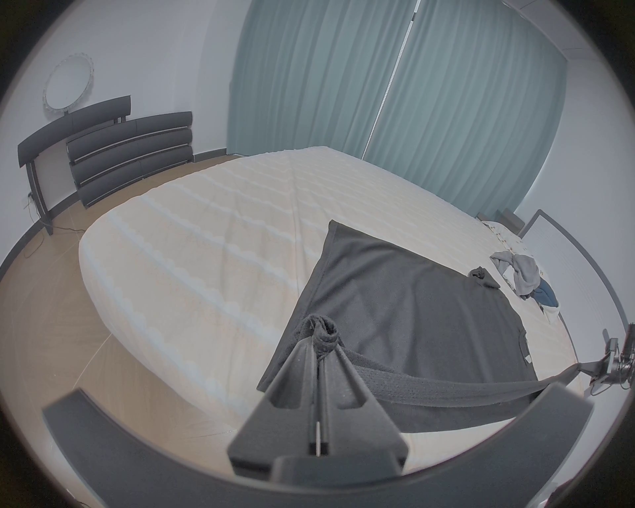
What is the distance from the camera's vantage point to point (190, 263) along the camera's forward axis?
0.197 meters

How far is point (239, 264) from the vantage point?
0.723 feet

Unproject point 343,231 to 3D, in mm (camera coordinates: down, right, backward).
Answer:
(-44, 51, -327)

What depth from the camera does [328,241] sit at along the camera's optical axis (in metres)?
0.301

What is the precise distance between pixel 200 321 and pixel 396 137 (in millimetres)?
1715

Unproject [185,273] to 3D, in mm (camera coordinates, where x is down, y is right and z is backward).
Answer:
(24, -167, -185)

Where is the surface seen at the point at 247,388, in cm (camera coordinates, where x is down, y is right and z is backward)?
(12.3, -6.3, -12.5)

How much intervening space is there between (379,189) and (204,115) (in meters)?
1.972

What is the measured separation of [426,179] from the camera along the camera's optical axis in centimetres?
132.0

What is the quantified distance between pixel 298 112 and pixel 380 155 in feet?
2.922

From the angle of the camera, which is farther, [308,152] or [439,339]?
[308,152]

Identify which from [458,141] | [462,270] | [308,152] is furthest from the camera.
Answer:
[458,141]

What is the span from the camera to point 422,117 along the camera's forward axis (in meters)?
1.040

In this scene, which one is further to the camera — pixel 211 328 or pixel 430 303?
pixel 430 303

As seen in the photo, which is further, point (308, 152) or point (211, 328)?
point (308, 152)

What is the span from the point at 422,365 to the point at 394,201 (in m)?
0.578

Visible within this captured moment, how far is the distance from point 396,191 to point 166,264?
2.868 ft

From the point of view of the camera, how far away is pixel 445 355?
7.25 inches

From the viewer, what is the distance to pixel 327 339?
0.270 feet

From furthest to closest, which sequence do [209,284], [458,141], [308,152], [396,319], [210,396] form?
[458,141] > [308,152] > [396,319] > [209,284] > [210,396]

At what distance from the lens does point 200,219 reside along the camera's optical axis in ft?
0.862

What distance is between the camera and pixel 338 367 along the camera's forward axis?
0.067 metres

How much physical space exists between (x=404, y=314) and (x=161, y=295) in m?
0.318
